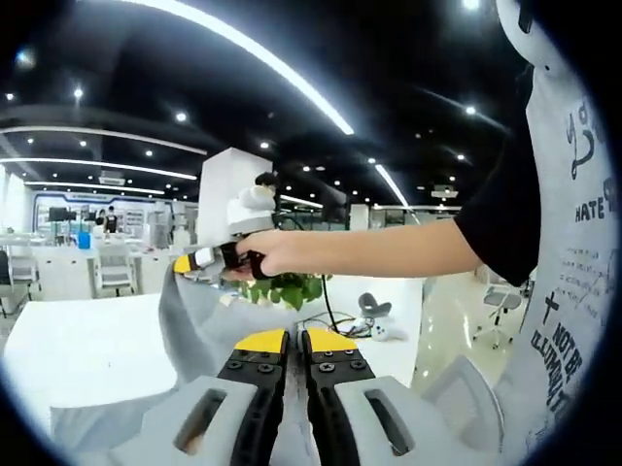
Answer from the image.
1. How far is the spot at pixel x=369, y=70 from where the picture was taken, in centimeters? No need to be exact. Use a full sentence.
The camera sees the spot at pixel x=369, y=70 at a depth of 181 centimeters.
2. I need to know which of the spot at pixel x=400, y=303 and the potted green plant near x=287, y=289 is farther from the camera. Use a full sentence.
Of the two, the spot at pixel x=400, y=303 and the potted green plant near x=287, y=289, the farther is the spot at pixel x=400, y=303.
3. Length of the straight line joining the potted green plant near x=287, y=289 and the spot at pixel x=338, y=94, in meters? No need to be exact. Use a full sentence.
Between the potted green plant near x=287, y=289 and the spot at pixel x=338, y=94, the distance is 2.73 meters.
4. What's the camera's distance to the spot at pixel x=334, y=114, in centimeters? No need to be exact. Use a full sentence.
The camera sees the spot at pixel x=334, y=114 at a depth of 218 centimeters.
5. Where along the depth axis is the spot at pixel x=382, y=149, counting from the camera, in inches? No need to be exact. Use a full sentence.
Along the camera's viewing axis, the spot at pixel x=382, y=149 is 149 inches out.
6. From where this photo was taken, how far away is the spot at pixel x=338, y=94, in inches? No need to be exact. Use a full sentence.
The camera is separated from the spot at pixel x=338, y=94 by 92 inches.
